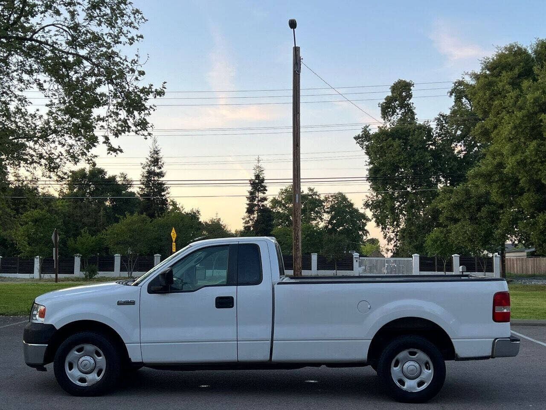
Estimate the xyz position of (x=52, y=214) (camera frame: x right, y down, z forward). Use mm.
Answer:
(-19917, 866, 55375)

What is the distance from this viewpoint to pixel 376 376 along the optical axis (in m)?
8.87

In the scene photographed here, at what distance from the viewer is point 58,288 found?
30.3 metres

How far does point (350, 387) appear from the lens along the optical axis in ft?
26.4

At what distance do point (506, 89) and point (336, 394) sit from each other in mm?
33891

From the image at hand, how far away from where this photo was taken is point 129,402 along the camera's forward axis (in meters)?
7.14

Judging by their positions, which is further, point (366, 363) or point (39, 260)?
point (39, 260)

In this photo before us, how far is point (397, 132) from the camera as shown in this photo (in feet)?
170

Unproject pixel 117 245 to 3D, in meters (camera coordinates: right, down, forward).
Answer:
(-13.43, 3.49, 53.16)

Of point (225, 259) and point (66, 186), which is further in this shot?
point (66, 186)

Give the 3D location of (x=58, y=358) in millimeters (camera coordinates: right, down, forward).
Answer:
(-2543, 1820, 7266)

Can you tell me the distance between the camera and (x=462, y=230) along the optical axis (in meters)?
39.5

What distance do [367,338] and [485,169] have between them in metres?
32.1

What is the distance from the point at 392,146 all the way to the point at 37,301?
1810 inches

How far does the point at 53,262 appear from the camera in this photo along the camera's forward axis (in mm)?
52500

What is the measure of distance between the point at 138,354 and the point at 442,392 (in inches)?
151

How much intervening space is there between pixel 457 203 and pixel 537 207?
5753 mm

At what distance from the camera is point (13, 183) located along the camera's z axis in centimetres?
2217

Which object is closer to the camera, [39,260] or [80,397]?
[80,397]

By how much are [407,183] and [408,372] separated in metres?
46.0

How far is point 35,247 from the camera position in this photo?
51531mm

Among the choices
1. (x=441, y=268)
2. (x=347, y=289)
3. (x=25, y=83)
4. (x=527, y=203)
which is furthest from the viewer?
(x=441, y=268)

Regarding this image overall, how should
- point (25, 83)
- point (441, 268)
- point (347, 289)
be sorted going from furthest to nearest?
point (441, 268), point (25, 83), point (347, 289)
